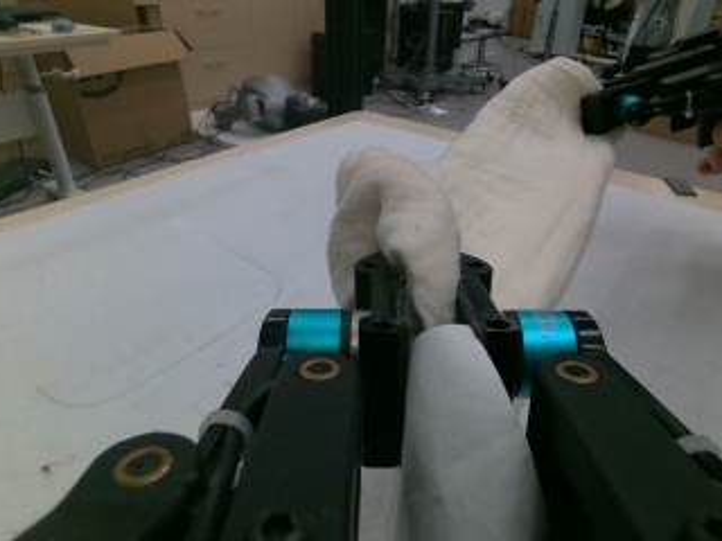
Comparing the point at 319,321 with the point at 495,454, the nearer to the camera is the point at 495,454.
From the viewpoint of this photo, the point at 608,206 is 17.1 inches away.
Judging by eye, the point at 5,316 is 11.6 inches from the camera.
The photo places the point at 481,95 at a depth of 139.7 inches.
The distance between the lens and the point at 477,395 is 2.8 inches.
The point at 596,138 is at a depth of 11.3 inches.
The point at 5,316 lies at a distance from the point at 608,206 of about 18.3 inches.
